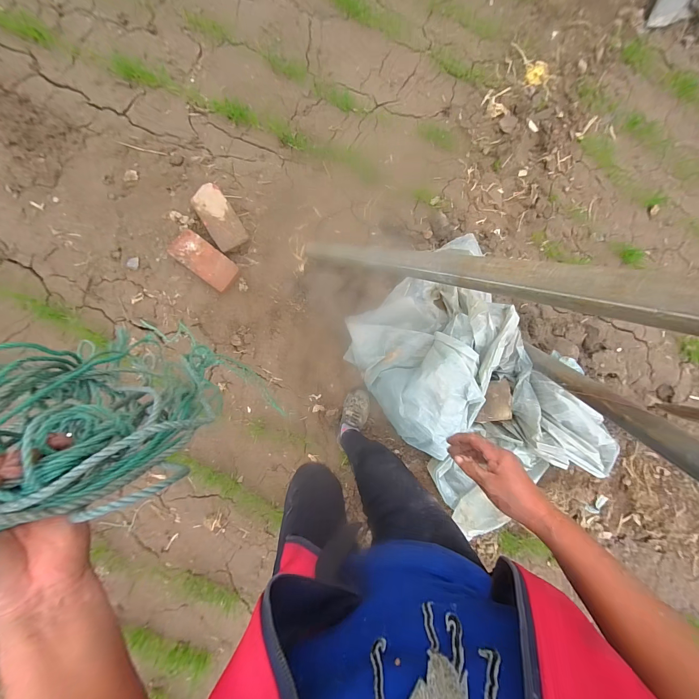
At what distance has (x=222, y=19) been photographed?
1.136 meters

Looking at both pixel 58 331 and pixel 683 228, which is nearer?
pixel 58 331

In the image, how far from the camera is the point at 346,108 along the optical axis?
3.884 ft

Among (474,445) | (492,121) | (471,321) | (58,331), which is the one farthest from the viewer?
(492,121)

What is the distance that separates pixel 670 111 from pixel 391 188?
1.207 m

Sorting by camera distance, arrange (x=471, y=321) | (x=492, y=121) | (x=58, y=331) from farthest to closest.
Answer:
1. (x=492, y=121)
2. (x=58, y=331)
3. (x=471, y=321)

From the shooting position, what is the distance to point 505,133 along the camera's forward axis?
1188 mm

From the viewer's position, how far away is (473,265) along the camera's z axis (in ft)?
1.690

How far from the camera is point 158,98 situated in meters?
1.109

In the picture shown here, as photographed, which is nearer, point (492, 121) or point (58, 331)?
point (58, 331)

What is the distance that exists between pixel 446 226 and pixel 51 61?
1.524 meters

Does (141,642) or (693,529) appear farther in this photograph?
(693,529)

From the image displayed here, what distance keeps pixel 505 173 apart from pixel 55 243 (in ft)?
5.373

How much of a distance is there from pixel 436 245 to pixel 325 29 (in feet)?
3.051

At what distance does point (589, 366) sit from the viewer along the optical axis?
1.231 metres

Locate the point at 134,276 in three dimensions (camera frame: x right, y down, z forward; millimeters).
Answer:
(-736, -250, 1052)

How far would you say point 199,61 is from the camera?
3.699ft

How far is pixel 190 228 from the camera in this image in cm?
105.0

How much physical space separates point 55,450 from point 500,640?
0.358 meters

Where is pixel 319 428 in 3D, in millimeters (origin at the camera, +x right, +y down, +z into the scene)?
(-113, 294, 1142)

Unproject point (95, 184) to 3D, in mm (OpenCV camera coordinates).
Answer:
(-827, -538, 1000)

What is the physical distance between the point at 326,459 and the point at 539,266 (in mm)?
956

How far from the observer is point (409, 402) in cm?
93.3
